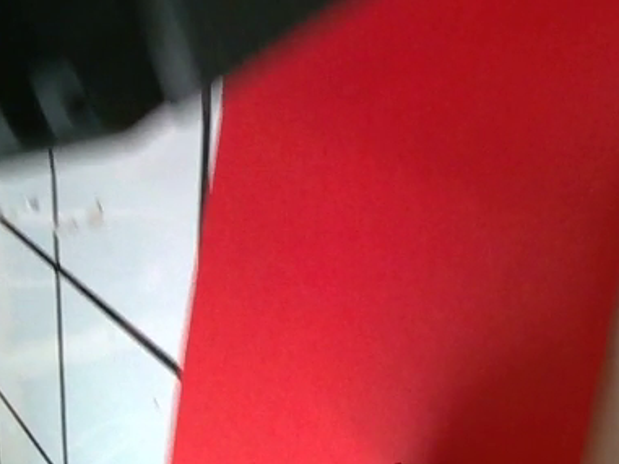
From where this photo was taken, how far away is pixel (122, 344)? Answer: Approx. 21.3 cm.
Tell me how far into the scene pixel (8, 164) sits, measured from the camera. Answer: Approx. 6.8 cm.
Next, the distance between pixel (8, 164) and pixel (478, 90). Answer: Approx. 5.5 cm.
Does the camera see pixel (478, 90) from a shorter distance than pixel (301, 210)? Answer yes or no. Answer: Yes.
